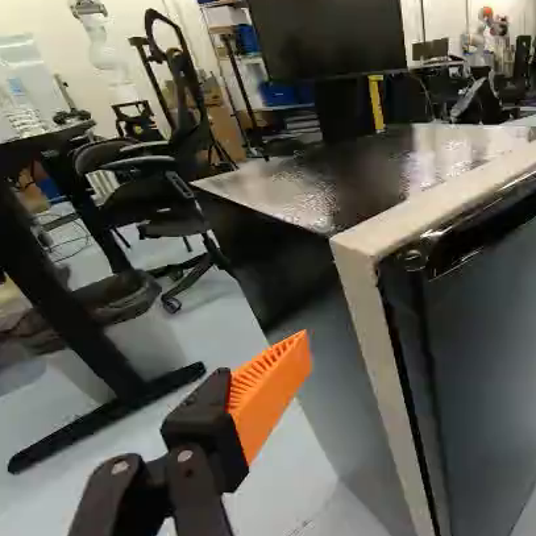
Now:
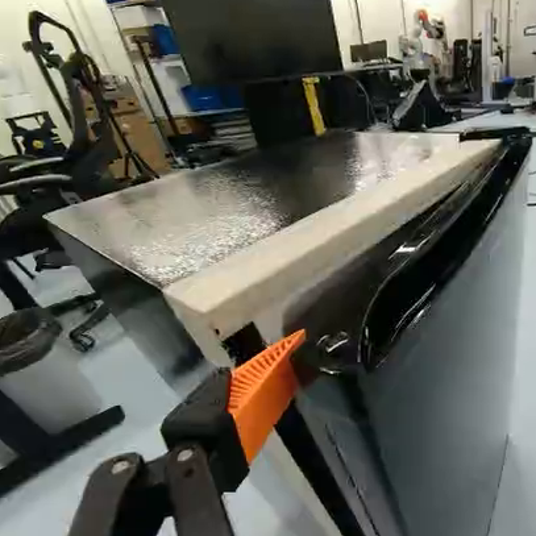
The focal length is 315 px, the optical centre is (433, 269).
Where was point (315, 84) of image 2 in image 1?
[379, 82]
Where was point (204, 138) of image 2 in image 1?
[277, 131]
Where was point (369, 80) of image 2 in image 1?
[429, 78]
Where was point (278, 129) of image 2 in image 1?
[342, 124]
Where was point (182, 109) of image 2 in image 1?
[259, 104]
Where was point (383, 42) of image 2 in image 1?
[445, 40]
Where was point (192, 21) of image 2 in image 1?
[275, 21]
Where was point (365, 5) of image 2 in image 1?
[430, 4]
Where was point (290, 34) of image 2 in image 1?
[361, 33]
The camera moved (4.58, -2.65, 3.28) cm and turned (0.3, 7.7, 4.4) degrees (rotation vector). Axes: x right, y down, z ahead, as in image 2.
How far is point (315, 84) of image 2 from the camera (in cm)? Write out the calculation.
In image 1: (379, 82)
Lens distortion: small
Corrected for the turn = (379, 82) rotated by (-0.3, -7.7, -4.4) degrees = (320, 84)
Disparity in x = 320 − 315 = 5 px, too small to triangulate
Depth ≈ 411.6 cm
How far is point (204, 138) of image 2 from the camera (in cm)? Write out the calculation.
In image 1: (277, 131)
Lens distortion: small
Corrected for the turn = (277, 131) rotated by (-0.3, -7.7, -4.4) degrees = (209, 137)
Disparity in x = 209 − 204 = 5 px, too small to triangulate
Depth ≈ 423.9 cm
